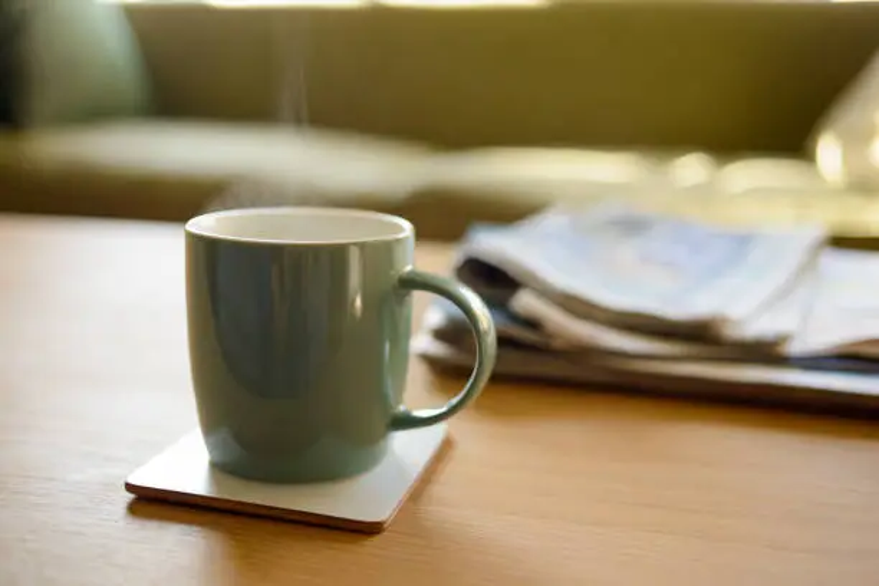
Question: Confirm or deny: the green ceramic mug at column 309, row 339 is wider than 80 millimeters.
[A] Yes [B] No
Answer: [A] Yes

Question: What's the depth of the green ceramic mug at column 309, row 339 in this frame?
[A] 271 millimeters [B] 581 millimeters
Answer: [B] 581 millimeters

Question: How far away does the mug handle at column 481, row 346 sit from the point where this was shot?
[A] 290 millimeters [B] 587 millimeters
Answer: [B] 587 millimeters

